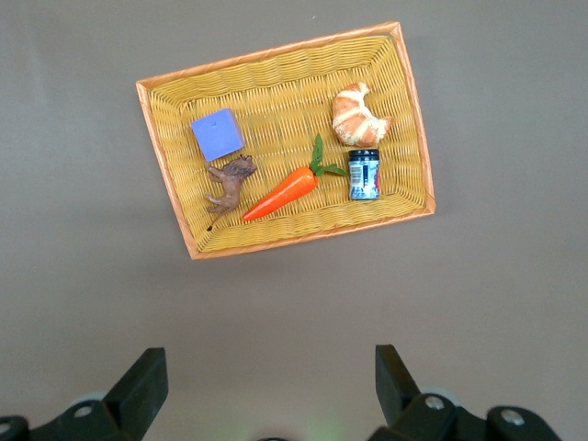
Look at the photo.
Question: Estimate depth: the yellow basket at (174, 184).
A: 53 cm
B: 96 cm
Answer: A

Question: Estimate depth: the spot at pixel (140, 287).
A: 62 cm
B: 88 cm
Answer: A

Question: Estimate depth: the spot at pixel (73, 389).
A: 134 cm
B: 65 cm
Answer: B

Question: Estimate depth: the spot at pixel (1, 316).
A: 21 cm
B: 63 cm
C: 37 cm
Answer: B

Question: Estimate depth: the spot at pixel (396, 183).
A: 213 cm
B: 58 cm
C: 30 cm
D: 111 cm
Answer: B

